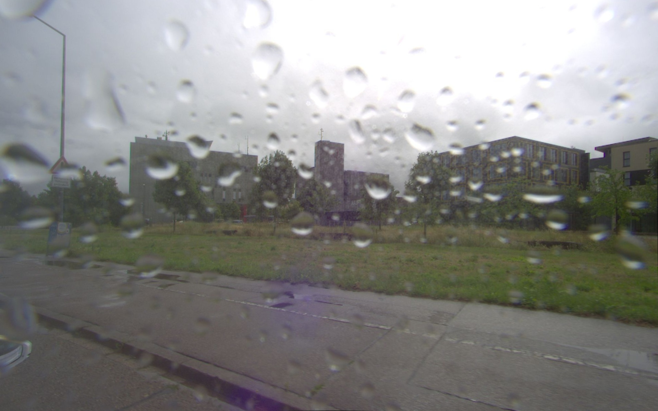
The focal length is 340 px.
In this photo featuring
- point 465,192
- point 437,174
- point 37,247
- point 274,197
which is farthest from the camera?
point 465,192

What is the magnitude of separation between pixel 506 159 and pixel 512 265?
185 ft

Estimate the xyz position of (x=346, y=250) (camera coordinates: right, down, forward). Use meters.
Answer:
(0.83, 1.76, 15.96)

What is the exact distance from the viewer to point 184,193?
3174 centimetres

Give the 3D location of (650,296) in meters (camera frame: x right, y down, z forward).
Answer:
(5.90, 1.49, 6.17)

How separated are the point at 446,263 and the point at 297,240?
12903 millimetres

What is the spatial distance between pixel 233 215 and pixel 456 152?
154ft

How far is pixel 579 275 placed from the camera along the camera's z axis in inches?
346

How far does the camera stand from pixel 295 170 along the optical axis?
2746cm

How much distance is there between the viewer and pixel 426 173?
20.1 meters

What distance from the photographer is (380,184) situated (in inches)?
1478

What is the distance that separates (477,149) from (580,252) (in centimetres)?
5373

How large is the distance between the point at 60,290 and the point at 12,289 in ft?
3.33

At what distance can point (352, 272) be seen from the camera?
8.46 meters

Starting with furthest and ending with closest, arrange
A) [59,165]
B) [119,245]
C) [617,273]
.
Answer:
[119,245], [59,165], [617,273]

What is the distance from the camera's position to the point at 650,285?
693 cm

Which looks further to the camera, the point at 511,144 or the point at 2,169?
the point at 511,144

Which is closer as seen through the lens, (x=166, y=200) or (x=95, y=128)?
(x=95, y=128)

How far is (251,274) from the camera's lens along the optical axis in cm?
839

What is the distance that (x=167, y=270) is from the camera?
916 centimetres

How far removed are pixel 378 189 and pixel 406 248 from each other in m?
21.0

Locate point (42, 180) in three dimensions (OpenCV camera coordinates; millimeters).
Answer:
(-10775, -1140, 12626)

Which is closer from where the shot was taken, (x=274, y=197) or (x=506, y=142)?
(x=274, y=197)
